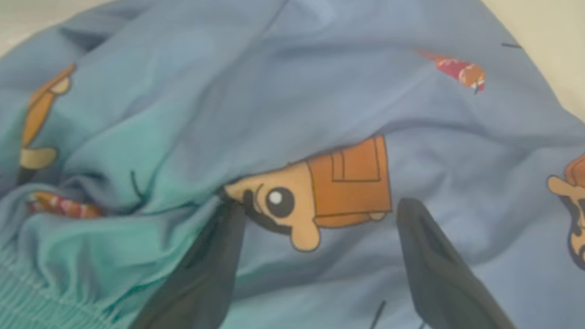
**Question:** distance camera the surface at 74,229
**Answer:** Around 8.9 cm

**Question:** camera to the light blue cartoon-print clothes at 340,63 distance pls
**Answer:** Around 9.7 cm

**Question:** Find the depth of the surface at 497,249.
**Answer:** Around 9.9 cm

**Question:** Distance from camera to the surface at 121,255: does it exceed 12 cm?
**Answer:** Nope

